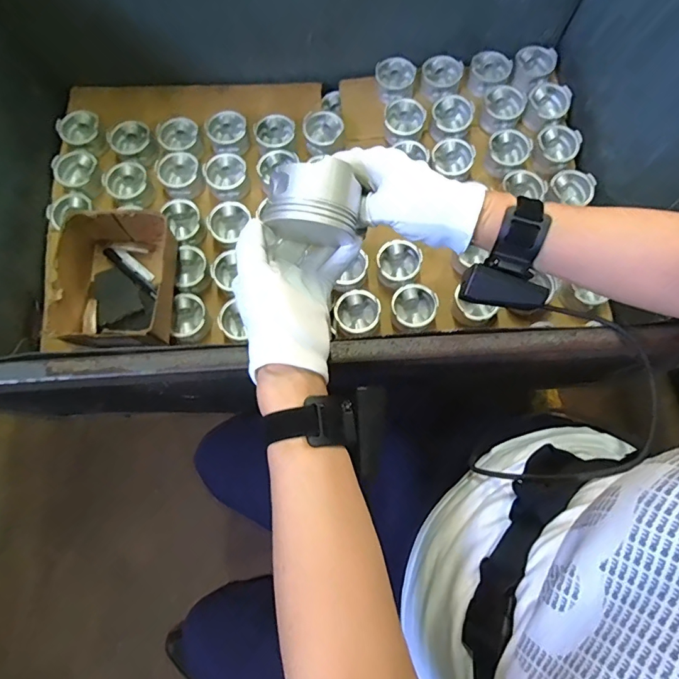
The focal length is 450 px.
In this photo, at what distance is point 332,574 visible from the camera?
274 millimetres

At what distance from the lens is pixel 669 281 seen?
34.5 centimetres

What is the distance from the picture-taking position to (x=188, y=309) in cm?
79.0

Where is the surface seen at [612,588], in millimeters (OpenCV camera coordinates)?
(119, 109, 195)

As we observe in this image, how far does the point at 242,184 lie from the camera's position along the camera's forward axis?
0.842m

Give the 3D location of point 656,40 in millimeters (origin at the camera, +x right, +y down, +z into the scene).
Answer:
(475, -448, 670)

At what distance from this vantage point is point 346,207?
1.195 ft

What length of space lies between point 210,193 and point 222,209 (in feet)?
0.224

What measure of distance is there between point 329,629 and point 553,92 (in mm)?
977

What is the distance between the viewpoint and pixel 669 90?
0.672 metres

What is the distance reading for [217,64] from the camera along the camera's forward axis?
90.6 cm

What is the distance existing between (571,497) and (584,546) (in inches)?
4.50

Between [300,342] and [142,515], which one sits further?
[142,515]

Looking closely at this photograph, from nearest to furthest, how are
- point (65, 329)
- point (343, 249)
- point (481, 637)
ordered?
point (481, 637)
point (343, 249)
point (65, 329)

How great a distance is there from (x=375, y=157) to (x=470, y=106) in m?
0.603

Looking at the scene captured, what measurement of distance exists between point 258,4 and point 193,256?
473 mm

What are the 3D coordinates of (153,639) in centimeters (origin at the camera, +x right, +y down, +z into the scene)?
(-39.3, 63.3, 94.4)

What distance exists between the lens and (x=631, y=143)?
0.756 meters

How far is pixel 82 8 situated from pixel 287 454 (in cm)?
88.9

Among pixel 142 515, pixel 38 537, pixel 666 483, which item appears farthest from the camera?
pixel 38 537

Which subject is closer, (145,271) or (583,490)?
(583,490)

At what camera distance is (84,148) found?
0.855m
